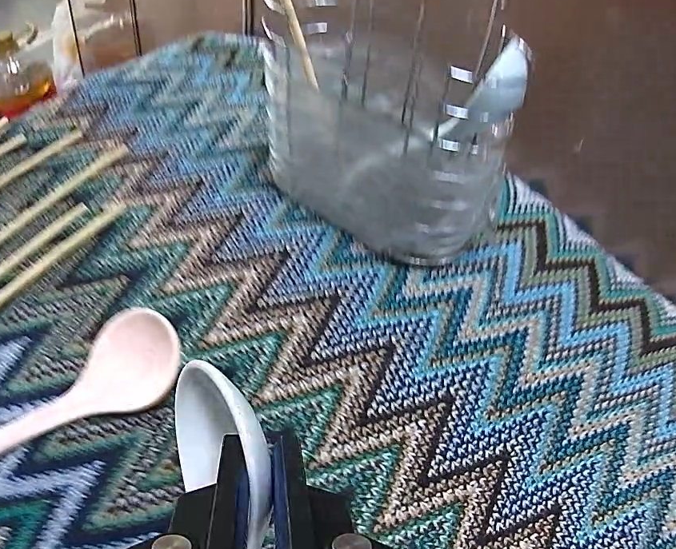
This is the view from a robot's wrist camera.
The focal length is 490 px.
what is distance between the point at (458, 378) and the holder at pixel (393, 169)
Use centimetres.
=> 11.2 centimetres
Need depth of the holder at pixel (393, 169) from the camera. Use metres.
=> 0.247 metres
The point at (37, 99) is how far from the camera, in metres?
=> 0.800 metres
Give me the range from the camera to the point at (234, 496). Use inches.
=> 3.4 inches
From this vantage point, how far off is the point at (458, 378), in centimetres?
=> 24.9 centimetres
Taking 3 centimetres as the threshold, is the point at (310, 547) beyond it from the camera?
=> yes
